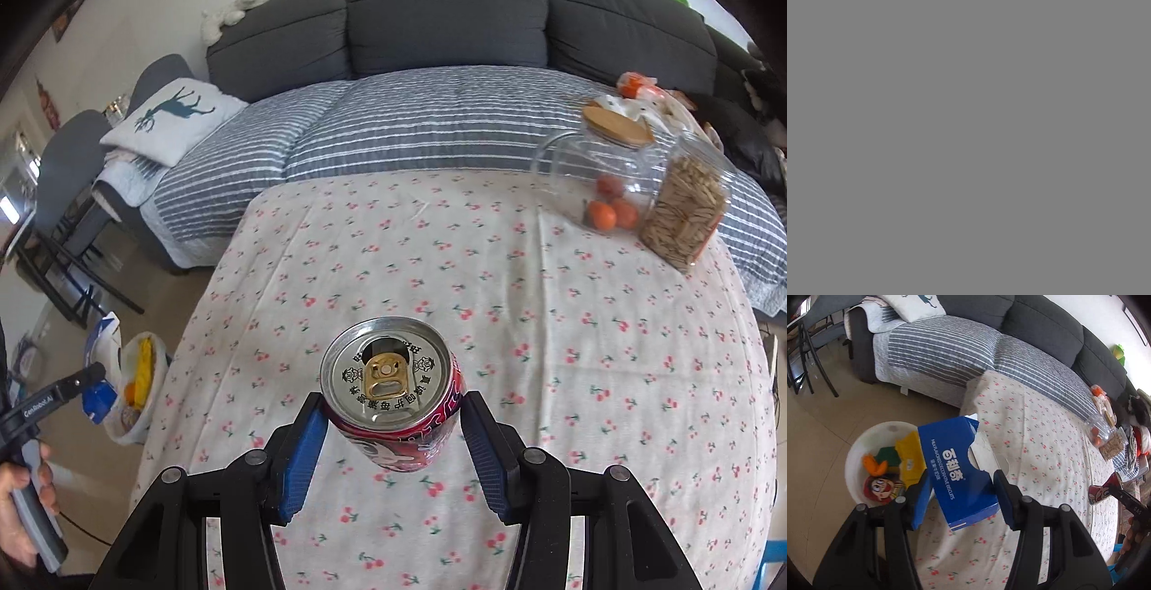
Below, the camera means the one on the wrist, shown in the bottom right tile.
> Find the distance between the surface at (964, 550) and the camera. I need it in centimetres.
Approximately 15.9 cm
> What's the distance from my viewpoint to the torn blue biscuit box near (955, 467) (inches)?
Approximately 4.3 in
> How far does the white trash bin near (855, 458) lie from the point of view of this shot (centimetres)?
Approximately 21.5 cm
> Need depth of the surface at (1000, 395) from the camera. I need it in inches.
Approximately 14.3 in
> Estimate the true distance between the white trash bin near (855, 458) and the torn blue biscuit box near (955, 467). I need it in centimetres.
Approximately 23.5 cm
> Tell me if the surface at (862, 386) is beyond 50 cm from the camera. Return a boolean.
True
